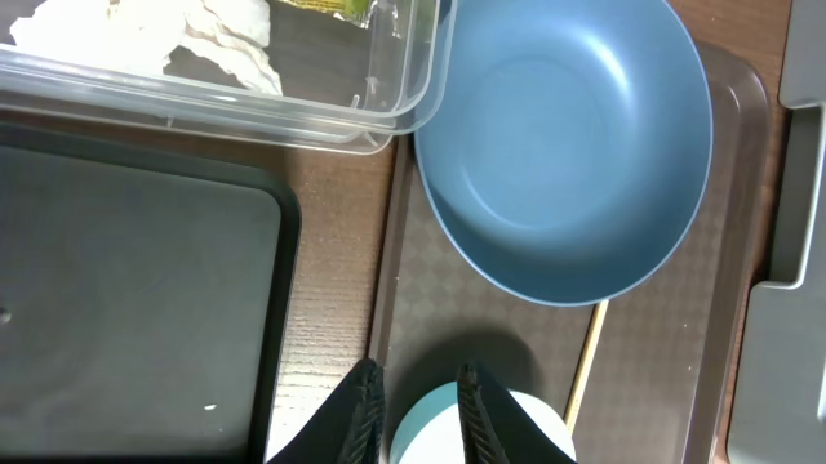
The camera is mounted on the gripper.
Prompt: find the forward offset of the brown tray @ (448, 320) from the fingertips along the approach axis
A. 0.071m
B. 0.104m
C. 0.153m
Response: C. 0.153m

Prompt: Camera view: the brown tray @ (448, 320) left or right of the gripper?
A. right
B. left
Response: A. right

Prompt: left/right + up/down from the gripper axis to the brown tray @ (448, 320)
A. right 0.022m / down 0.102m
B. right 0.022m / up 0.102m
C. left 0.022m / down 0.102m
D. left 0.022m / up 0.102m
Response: A. right 0.022m / down 0.102m

